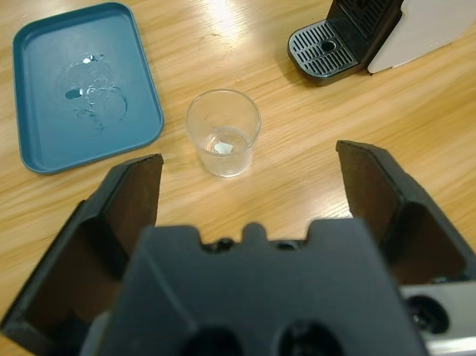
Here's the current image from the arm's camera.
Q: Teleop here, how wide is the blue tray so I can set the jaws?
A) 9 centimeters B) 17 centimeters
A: B)
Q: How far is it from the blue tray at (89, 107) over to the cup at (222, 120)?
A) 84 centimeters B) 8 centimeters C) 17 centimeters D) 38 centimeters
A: C)
